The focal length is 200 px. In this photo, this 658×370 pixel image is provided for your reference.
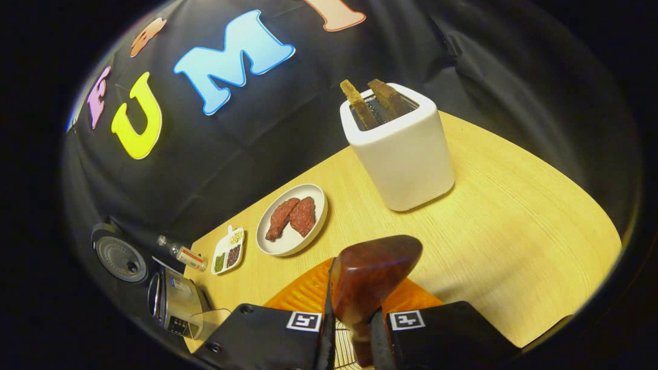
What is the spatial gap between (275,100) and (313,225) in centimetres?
43.4

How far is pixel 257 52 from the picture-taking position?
42.9 cm

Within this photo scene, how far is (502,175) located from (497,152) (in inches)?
2.39

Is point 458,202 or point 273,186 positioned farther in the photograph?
point 273,186

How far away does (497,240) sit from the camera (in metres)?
0.157

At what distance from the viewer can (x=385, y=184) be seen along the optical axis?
0.245m

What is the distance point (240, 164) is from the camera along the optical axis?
0.609 meters

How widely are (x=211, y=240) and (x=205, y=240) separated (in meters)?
0.087

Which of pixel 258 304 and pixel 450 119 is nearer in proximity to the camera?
pixel 258 304

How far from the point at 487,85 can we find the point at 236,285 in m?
0.990

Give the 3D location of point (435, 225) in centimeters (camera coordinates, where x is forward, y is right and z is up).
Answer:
(23.2, 14.5, -6.5)

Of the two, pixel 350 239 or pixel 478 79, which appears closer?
pixel 350 239

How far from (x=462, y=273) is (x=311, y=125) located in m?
0.576

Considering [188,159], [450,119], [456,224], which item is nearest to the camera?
[456,224]

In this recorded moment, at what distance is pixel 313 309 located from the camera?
7.8cm

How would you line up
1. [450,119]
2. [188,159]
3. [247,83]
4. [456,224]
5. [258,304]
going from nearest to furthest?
[456,224] → [258,304] → [450,119] → [247,83] → [188,159]

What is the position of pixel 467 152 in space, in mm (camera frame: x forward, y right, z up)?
(278, 248, 65)

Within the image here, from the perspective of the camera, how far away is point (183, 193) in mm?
609

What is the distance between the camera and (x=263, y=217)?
0.464 metres

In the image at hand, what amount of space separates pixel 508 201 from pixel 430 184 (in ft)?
0.407

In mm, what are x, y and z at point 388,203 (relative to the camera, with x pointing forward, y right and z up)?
(280, 89, -32)

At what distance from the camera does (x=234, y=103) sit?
50.4 cm

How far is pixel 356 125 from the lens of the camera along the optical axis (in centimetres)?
23.5
